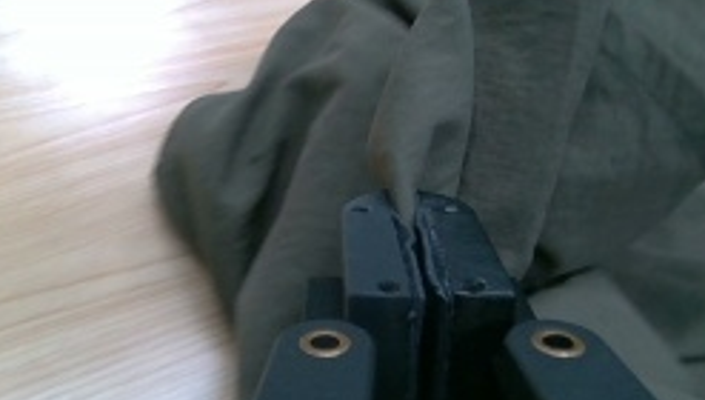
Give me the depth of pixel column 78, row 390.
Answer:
17 cm
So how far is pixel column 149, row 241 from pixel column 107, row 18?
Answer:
12 cm
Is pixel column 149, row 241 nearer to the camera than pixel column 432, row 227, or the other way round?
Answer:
pixel column 432, row 227
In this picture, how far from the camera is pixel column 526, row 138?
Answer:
13 cm
